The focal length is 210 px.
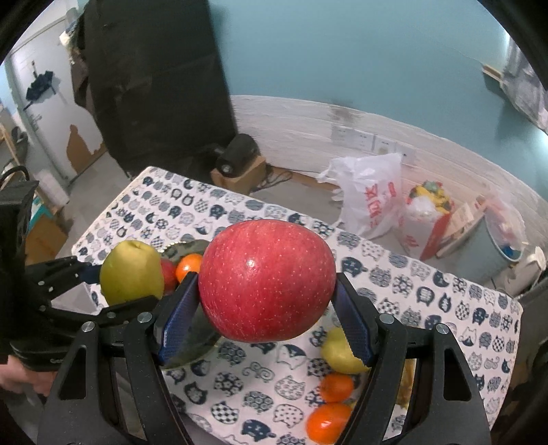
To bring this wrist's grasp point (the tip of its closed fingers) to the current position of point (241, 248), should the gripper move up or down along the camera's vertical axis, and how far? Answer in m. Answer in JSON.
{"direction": "up", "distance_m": 0.025}

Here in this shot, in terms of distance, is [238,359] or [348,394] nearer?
[348,394]

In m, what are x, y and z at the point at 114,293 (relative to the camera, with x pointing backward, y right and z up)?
(-0.135, -0.124, -0.060)

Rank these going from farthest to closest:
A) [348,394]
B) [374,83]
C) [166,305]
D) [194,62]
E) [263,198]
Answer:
[263,198] > [194,62] > [374,83] > [348,394] > [166,305]

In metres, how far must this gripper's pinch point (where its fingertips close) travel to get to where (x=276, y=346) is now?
0.204

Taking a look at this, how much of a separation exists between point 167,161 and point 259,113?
45.6 centimetres

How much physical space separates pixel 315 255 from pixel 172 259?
14.91 inches

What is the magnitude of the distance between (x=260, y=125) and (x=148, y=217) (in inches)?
26.38

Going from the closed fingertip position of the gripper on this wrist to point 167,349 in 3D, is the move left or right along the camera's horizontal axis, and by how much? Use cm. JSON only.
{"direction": "left", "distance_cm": 3.9}

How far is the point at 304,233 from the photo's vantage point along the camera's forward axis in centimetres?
10.2

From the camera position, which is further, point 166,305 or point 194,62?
point 194,62

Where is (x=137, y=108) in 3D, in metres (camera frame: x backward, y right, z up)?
(-0.557, -0.442, 0.393)

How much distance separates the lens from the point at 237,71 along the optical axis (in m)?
0.748

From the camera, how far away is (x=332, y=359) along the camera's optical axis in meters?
0.217

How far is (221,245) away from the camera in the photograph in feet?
0.324

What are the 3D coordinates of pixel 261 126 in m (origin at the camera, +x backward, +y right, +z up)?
(-0.924, -0.018, 0.447)

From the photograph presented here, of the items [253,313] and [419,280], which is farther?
[419,280]

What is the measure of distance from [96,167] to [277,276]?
258.0 centimetres

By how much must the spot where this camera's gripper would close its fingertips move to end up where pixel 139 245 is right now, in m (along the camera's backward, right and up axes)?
(-0.029, -0.109, 0.016)

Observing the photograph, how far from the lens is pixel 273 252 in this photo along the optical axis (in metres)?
0.091

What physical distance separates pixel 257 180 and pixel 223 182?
0.563ft

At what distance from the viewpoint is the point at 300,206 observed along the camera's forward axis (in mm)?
934

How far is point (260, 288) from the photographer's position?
0.086m

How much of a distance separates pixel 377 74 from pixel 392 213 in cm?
50.7

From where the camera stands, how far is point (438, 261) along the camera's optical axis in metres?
0.635

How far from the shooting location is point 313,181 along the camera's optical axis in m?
0.977

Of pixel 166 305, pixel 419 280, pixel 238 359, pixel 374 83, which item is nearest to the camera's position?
pixel 166 305
